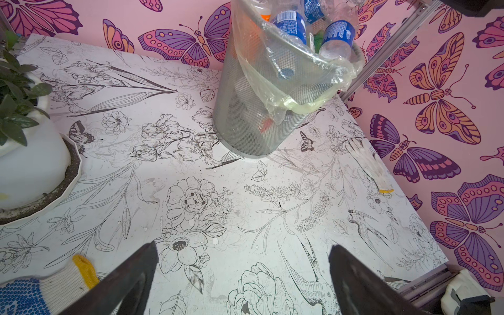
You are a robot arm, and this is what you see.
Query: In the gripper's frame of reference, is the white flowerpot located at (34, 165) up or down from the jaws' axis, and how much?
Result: Down: 3.4 cm
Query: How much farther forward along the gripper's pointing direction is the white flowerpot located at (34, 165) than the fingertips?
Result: 14.7 cm
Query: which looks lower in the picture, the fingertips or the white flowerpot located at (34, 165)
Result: The fingertips
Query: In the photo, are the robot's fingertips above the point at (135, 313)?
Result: Yes
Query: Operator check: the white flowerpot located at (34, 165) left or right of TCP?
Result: Left
